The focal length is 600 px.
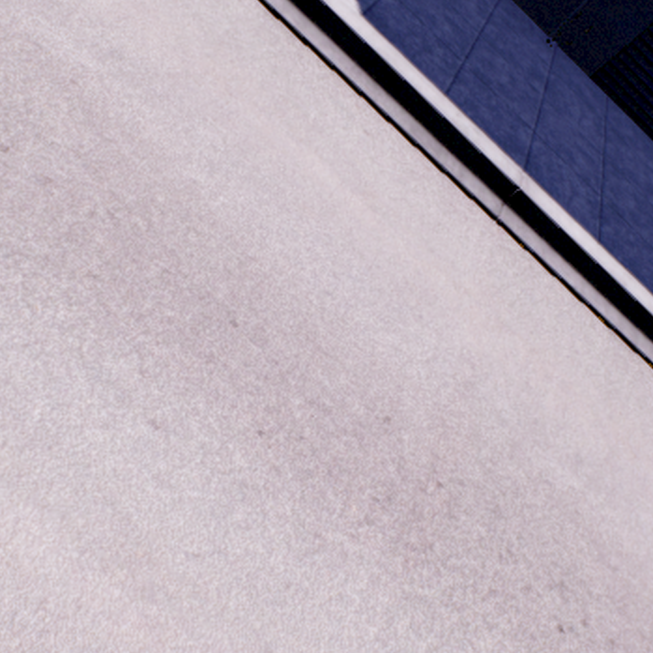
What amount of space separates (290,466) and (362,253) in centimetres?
210

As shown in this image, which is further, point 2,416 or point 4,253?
point 4,253

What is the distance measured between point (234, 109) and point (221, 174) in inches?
32.1

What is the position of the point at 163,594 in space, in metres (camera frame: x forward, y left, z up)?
(2.76, 0.78, -1.28)

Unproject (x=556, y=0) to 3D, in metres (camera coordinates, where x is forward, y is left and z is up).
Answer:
(10.22, -3.66, 5.26)

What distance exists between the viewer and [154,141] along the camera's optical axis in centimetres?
419

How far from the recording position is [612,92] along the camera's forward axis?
11296 millimetres

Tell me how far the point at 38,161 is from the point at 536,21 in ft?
31.5

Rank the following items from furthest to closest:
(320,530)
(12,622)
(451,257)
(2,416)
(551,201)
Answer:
(551,201)
(451,257)
(320,530)
(2,416)
(12,622)

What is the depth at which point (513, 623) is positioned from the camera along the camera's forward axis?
4.01 m

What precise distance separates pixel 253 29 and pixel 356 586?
16.2 feet

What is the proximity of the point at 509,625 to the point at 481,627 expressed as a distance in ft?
0.88

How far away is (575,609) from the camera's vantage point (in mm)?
4440

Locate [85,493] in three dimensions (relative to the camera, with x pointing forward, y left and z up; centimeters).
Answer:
(276, 117, -80)

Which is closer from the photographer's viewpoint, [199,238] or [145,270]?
[145,270]

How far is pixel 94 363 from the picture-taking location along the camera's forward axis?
310 centimetres

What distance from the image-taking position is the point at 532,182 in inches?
277

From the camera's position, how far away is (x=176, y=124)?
4.41m

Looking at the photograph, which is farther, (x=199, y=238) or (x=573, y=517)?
(x=573, y=517)

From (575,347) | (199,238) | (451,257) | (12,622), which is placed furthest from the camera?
(575,347)

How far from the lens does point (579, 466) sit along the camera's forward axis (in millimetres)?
5351

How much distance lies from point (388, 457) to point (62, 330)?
2.24m

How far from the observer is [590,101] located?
33.1 ft
